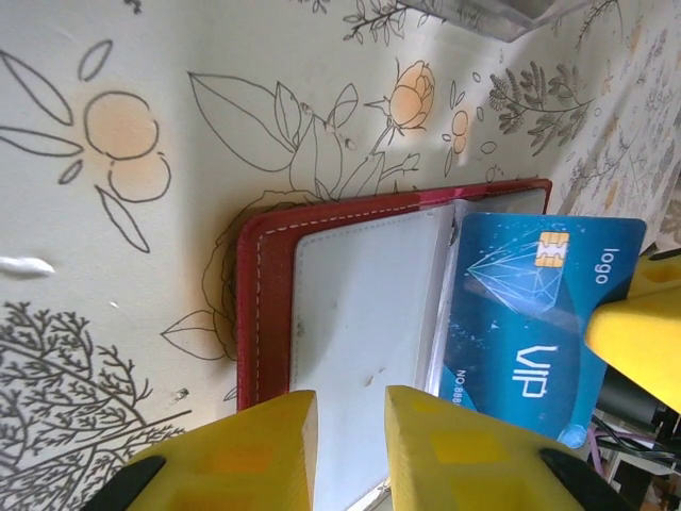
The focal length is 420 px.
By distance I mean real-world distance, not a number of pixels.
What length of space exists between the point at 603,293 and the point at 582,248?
0.017m

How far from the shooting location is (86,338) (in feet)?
0.224

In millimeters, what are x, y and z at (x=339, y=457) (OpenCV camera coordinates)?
(-1, 59, 120)

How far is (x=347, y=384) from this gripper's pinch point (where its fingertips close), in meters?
0.018

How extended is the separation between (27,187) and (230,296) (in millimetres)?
40

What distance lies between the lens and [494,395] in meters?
0.141

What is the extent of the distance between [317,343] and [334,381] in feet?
0.052

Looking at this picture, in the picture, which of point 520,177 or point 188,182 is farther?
point 520,177

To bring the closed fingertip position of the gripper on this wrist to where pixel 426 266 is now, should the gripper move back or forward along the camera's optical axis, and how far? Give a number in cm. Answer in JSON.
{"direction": "forward", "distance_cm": 3.2}

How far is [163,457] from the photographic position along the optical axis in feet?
0.208

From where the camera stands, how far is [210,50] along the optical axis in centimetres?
6.9

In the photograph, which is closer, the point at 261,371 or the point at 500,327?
the point at 261,371

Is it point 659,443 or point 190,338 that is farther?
point 659,443

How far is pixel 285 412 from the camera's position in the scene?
7.8 cm

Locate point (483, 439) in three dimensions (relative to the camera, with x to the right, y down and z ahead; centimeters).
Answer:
(2.4, 3.1, 7.0)

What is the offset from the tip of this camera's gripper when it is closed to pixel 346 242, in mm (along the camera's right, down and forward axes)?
(-1, -38, 2)

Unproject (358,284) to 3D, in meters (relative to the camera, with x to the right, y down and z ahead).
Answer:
(0.003, 0.007, 0.103)

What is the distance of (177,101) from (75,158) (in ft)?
0.059

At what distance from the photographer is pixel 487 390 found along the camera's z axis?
5.57 inches

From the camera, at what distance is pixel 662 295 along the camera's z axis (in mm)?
125

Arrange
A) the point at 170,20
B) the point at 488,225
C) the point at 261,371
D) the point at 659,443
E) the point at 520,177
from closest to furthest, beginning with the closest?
the point at 170,20
the point at 261,371
the point at 488,225
the point at 520,177
the point at 659,443

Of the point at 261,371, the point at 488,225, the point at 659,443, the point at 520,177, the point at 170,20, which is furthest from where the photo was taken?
the point at 659,443

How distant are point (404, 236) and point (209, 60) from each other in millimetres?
65

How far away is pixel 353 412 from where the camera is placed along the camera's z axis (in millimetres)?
118

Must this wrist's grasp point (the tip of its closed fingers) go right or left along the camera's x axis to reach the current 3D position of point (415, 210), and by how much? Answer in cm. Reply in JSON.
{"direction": "right", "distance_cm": 1.8}

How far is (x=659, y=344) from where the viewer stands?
11.6cm

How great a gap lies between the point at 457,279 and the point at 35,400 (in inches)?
4.48
